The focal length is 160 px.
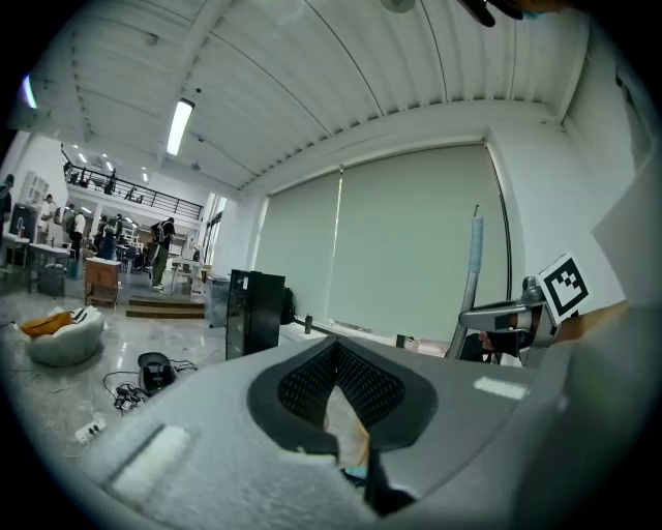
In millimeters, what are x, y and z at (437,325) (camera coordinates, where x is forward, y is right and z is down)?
(1133, 880, 544)

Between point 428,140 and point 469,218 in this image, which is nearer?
point 469,218

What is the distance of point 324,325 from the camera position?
1885mm

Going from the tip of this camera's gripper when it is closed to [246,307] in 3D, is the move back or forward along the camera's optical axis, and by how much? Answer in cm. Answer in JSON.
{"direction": "forward", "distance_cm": 107.3}

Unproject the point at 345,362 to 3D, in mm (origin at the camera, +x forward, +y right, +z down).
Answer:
(92, 8, 66)

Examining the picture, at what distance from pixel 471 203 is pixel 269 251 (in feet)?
9.03

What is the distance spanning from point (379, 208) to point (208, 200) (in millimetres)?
7597

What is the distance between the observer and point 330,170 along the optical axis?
201.3 cm

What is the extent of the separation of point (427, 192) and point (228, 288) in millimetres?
3082

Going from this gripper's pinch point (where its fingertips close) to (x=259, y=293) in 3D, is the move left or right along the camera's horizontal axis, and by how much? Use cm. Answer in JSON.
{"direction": "left", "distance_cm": 64.6}

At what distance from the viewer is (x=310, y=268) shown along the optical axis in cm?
197.3

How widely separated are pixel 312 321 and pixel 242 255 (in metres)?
1.91

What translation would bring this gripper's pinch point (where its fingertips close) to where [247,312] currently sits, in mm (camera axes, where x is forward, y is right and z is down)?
(1069, -720, 369)

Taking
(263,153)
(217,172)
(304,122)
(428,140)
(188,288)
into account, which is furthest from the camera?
(188,288)

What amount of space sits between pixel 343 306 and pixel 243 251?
2.23 metres

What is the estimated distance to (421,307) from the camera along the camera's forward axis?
122.9cm

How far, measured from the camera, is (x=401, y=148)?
56.51 inches

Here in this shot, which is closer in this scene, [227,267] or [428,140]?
[428,140]

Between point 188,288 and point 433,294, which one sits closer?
point 433,294

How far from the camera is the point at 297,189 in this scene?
2.39 m

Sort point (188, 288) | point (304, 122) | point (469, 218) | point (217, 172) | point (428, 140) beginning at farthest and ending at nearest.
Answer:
1. point (188, 288)
2. point (217, 172)
3. point (304, 122)
4. point (428, 140)
5. point (469, 218)

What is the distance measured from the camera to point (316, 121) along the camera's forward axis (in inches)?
60.11

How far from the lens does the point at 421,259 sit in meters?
1.29

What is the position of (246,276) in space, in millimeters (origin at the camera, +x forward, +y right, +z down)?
(1235, -738, 132)

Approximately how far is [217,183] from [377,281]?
3787 millimetres

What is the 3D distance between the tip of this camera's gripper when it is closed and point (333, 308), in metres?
1.67

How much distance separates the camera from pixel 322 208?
6.614 ft
